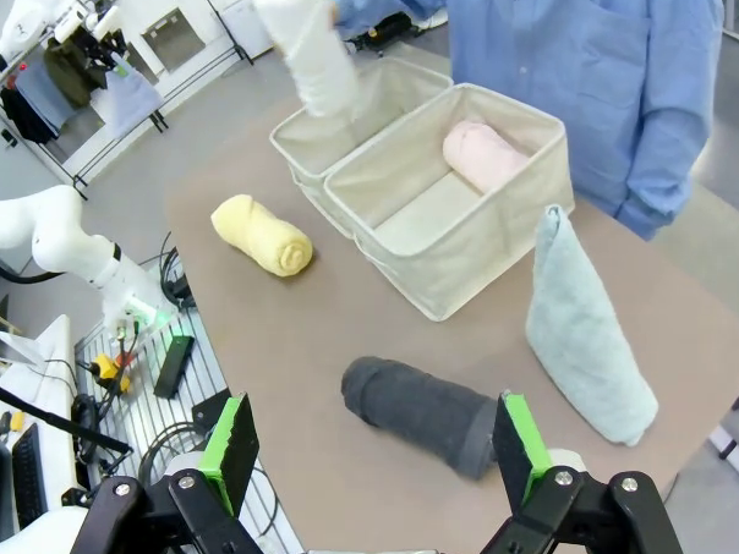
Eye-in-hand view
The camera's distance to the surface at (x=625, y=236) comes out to 21.5 inches.
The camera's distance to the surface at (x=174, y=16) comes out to 130.6 inches.
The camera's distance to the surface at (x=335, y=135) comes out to 32.4 inches.
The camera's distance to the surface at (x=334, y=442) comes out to 21.3 inches.
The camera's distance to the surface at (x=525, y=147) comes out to 23.8 inches.
